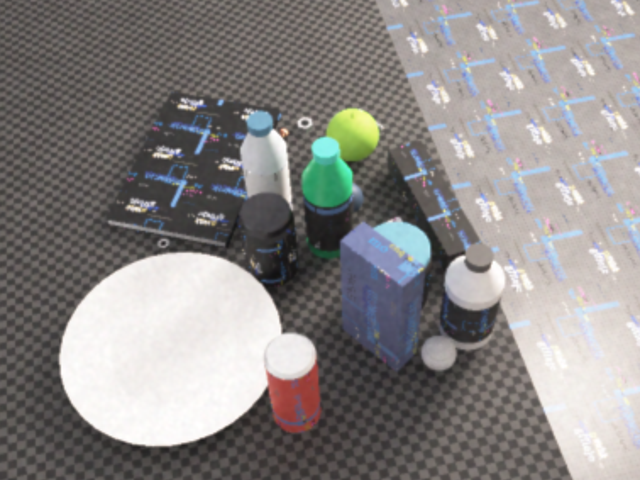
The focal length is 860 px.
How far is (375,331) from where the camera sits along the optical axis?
95.9 centimetres

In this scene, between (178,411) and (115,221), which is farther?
(115,221)

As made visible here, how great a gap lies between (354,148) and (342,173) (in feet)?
0.525

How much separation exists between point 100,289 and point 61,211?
16.3cm

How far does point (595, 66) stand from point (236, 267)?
1.702 metres

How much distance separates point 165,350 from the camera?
39.75 inches

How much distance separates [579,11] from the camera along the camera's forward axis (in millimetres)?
2566

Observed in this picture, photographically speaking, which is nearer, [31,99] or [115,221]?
[115,221]

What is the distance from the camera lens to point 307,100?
1.258m

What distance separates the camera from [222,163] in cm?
117.2

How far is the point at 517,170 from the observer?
7.216 feet

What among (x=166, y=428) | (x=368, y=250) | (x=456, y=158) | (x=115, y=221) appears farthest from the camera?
(x=456, y=158)

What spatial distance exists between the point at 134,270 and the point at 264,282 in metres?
0.164

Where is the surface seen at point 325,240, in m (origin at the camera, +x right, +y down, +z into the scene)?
(0.007, 0.000, 1.055)

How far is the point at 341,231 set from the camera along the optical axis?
1.048 meters

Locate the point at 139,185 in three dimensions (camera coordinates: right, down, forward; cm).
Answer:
(-24.2, -7.3, 115.3)

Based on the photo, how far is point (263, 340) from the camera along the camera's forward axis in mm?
1000
